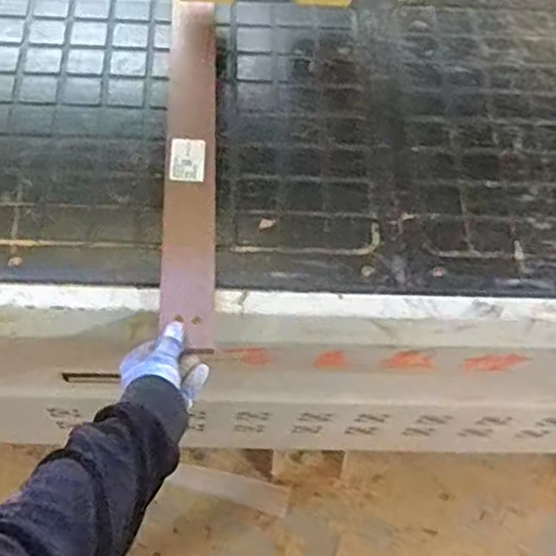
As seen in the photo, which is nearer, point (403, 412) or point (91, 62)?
point (91, 62)

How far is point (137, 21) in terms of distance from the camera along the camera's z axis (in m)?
0.948

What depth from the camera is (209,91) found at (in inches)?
35.07

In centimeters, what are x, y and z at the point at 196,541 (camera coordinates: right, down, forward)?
(-17.7, 56.2, 139.4)

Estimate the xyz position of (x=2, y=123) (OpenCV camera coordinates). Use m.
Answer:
(-0.359, -0.200, 0.842)

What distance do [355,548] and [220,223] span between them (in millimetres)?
919

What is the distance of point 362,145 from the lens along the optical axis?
2.873ft

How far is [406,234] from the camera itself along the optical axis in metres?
0.827

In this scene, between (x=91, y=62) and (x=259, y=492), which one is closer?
(x=91, y=62)

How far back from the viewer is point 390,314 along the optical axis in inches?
30.90

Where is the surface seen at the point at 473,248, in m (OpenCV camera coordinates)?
(0.233, -0.035, 0.833)

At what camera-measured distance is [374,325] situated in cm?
79.4

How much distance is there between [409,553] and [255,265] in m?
0.929

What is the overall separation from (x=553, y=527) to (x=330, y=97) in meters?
1.097

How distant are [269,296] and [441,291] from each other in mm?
204

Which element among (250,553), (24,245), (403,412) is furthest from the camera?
(250,553)

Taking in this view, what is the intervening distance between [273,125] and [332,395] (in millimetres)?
396

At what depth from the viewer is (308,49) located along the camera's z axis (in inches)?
37.92

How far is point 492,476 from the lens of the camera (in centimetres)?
151.3

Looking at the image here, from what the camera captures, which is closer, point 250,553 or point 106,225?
point 106,225

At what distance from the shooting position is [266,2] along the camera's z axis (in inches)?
39.25

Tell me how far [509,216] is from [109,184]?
19.50 inches

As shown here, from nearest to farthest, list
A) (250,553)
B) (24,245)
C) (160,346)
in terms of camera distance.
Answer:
(160,346) → (24,245) → (250,553)
